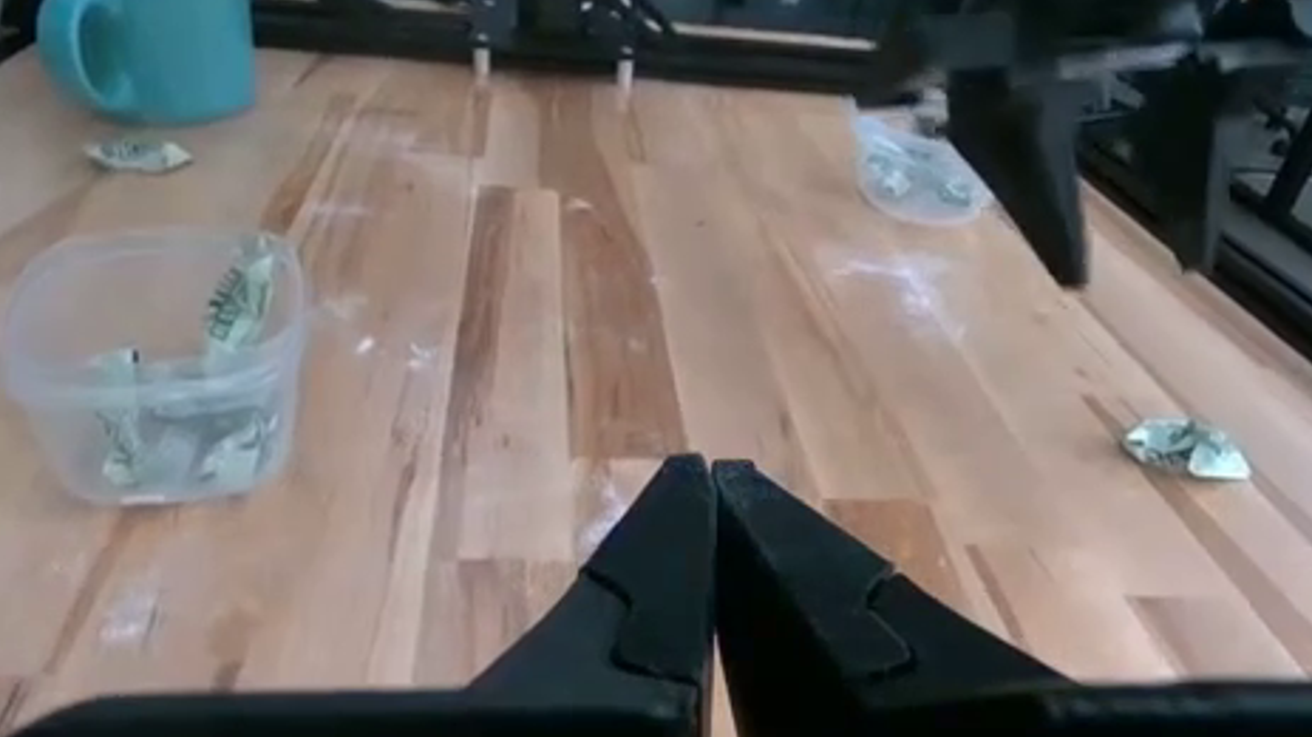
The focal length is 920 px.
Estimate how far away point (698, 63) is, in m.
0.722
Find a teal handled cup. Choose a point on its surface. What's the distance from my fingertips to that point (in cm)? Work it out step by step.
Where the fingertips would meet: pixel (722, 492), depth ≈ 10.9 cm
Teal handled cup: pixel (148, 4), depth ≈ 49.3 cm
Forward = object depth - fingertip depth = 49.3 - 10.9 = 38.4 cm
Right of the fingertips ≈ -27.3 cm
Down from the fingertips ≈ -19.8 cm
Straight-line distance = √(forward² + right² + down²) = √(38.4² + (-27.3)² + (-19.8)²) = 51.1 cm
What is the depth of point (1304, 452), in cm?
38.1
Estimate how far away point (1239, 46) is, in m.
0.321
